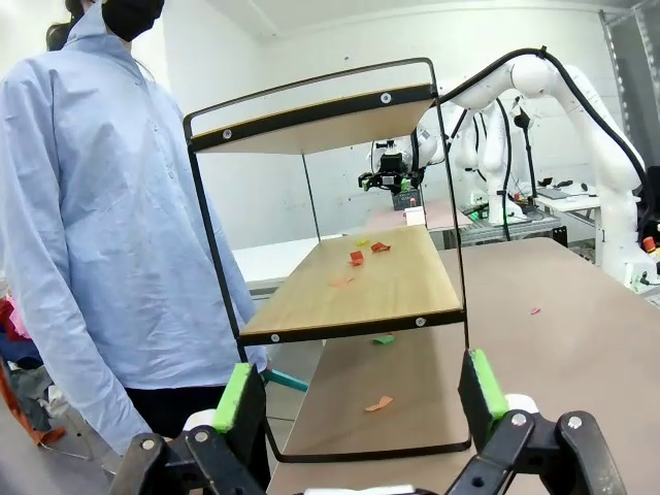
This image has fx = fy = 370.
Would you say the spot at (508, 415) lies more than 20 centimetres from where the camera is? no
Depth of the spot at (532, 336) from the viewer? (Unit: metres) 0.507 metres
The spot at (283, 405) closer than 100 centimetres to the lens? no
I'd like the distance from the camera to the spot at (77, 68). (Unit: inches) 15.0 inches
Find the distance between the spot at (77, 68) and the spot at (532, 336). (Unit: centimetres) 76.9 centimetres
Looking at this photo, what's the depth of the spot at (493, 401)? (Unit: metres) 0.099 metres
